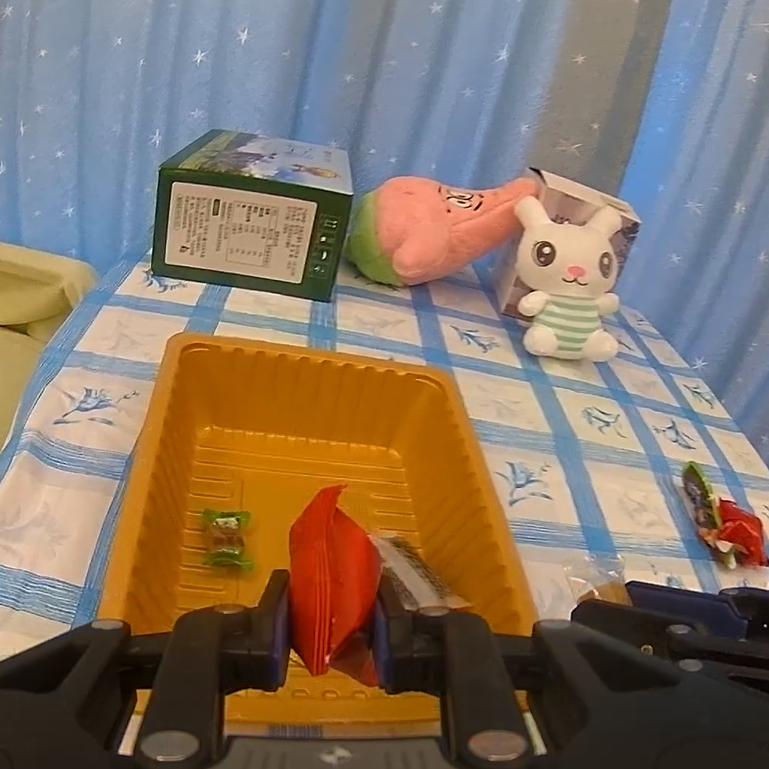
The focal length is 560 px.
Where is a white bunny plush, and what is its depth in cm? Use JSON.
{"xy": [567, 264], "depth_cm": 55.9}
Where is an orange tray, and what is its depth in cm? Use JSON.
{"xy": [251, 427], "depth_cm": 42.3}
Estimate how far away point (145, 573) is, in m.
0.263
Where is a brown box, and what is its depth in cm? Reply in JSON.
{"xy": [567, 201], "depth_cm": 58.3}
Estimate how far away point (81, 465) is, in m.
0.364
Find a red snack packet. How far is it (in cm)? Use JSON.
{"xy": [334, 559], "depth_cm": 13.0}
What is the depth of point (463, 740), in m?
0.061
